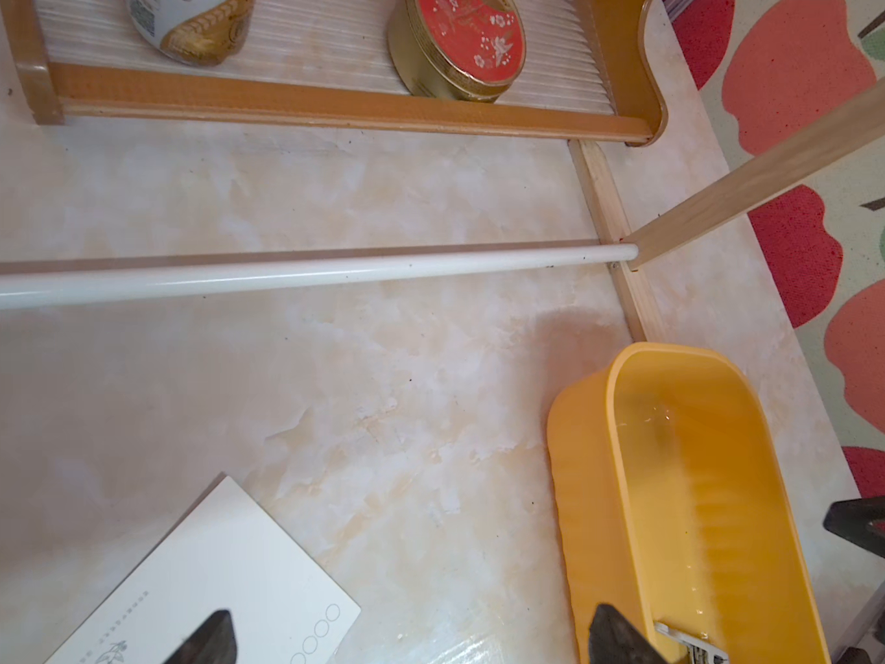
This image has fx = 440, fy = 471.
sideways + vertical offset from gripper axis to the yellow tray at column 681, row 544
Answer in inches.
right by 8.3, down by 6.6

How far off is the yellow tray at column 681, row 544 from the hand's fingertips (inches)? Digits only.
12.9

